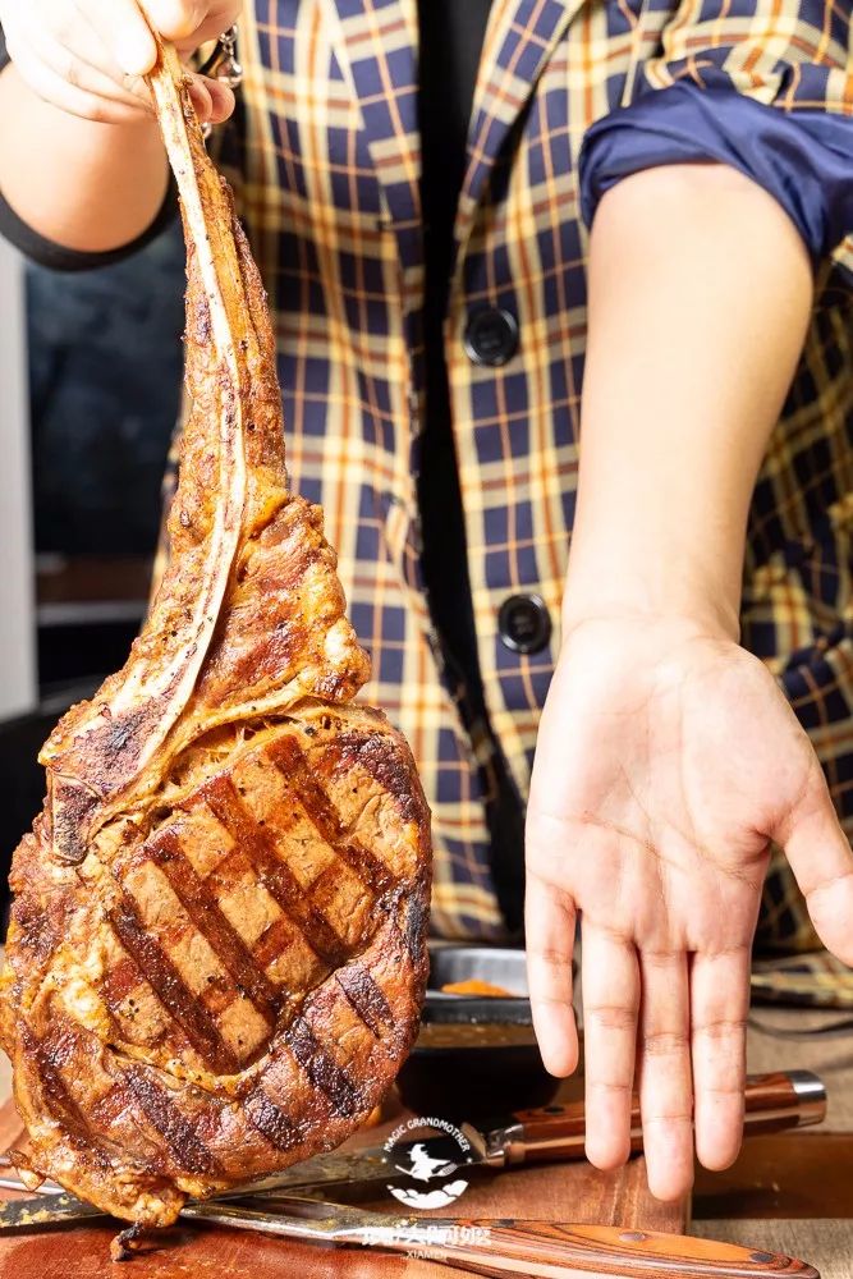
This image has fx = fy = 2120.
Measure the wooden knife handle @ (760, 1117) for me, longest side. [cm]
11 centimeters
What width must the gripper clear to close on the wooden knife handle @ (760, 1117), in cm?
2 centimeters
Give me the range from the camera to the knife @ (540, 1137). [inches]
28 inches
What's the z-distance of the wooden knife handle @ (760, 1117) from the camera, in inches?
29 inches
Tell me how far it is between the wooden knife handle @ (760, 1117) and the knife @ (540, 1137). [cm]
8 centimeters
